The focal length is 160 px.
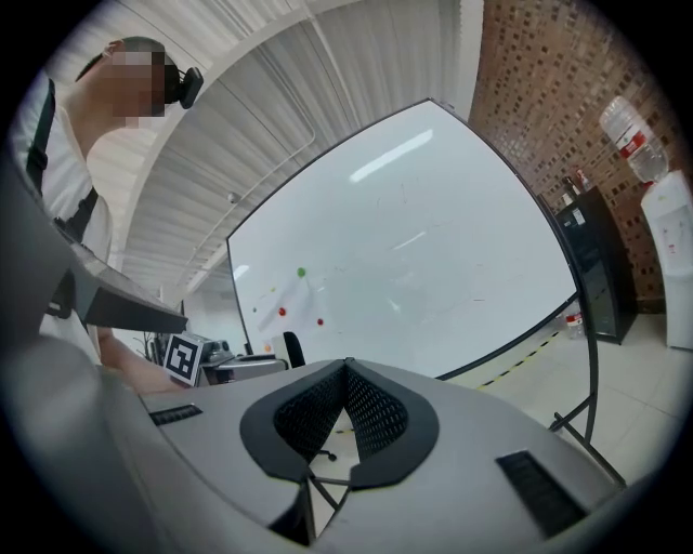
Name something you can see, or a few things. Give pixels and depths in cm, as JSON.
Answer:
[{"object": "board", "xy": [433, 237], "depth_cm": 45.2}]

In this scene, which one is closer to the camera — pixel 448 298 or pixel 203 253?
pixel 448 298

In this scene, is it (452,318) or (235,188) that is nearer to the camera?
(452,318)

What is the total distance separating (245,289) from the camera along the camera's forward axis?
2.462 feet

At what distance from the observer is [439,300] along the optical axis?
1.409ft

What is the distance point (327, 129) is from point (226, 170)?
4.134 ft

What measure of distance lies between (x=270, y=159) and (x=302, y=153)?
1.329ft

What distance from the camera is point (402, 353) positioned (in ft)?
1.47

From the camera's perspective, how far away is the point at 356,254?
541mm

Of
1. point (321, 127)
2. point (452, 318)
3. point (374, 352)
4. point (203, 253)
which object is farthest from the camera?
point (203, 253)

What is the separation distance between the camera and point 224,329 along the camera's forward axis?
3365 millimetres

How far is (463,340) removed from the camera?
38.7 centimetres

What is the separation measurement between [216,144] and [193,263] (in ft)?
7.85

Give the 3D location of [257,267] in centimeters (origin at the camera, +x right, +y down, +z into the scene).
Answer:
(-41.9, -3.8, 72.8)

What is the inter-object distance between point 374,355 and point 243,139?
7.047ft

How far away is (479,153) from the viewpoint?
1.308ft

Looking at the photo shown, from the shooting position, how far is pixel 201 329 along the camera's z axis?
2.84 m

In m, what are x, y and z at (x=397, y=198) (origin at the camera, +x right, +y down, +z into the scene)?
(0.177, -0.258, 0.504)
